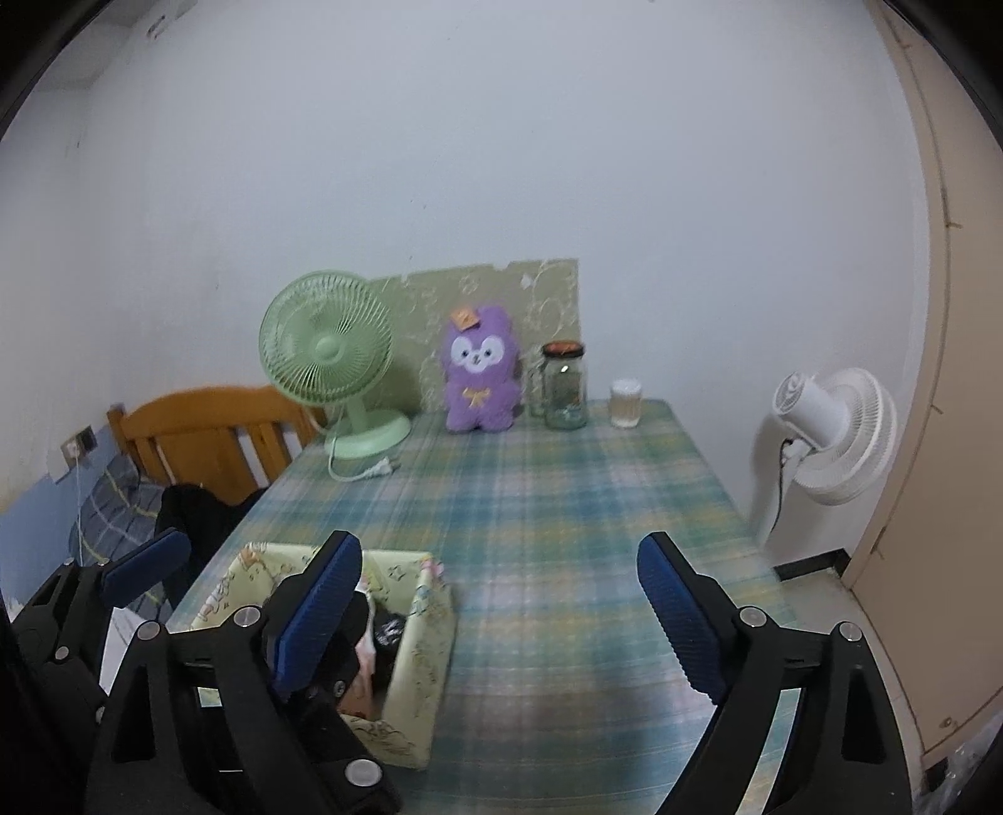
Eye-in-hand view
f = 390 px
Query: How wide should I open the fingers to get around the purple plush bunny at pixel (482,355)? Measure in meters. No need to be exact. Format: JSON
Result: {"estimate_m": 0.12}
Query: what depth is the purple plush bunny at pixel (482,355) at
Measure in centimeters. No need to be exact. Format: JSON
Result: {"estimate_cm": 65}
